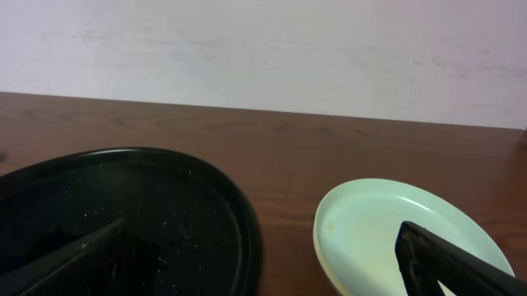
What's the depth of the pale mint round plate located at <365, 209> in this frame? 33.3cm
Looking at the gripper, is the pale mint round plate located at <365, 209> off to its left or its right? right
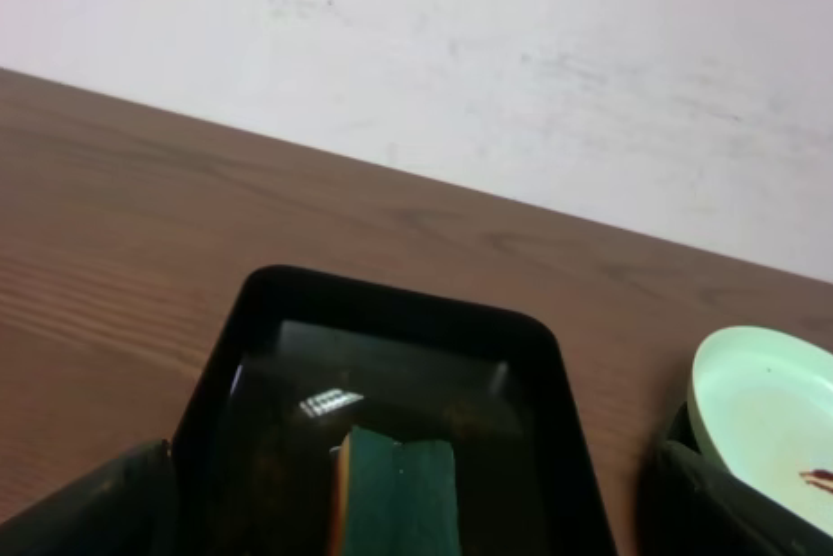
What's the depth of the glossy small rectangular black tray located at <344, 353> in this frame? 35.6cm
Looking at the gripper, is the glossy small rectangular black tray located at <344, 353> off to its left or its right? left
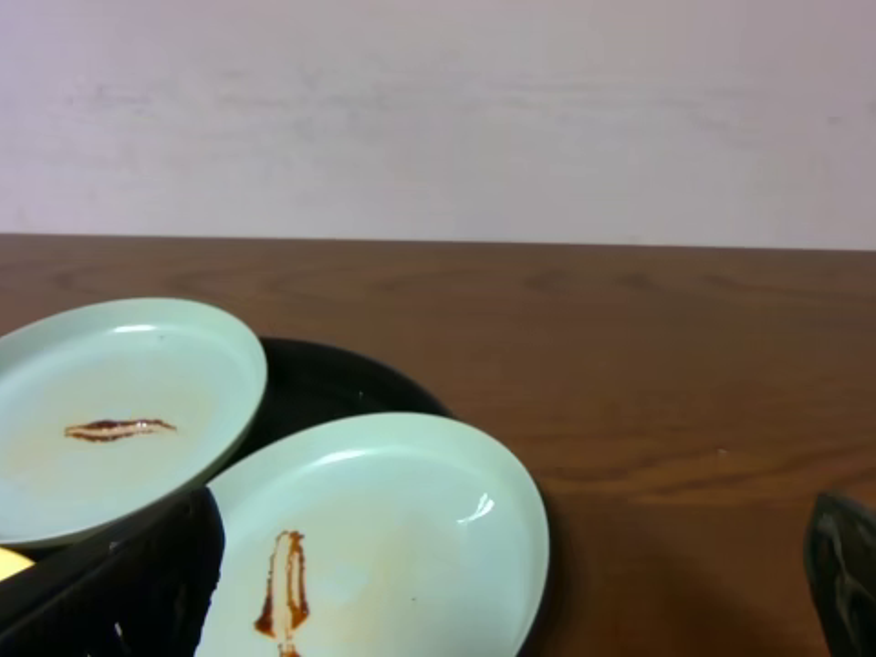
What's the depth of the plate located at <384, 510> in this frame? 28.5cm
Looking at the gripper, is the plate located at <384, 510> off to its left or its right? left
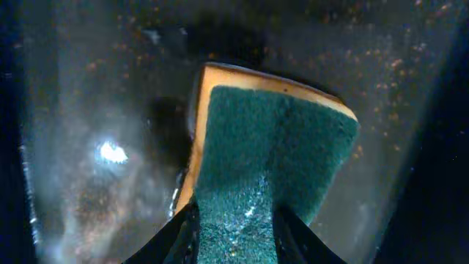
What's the depth of the green sponge located at <279, 138> in this frame? 7.6cm
Looking at the gripper, is the green sponge located at <279, 138> off to its left or its right? right
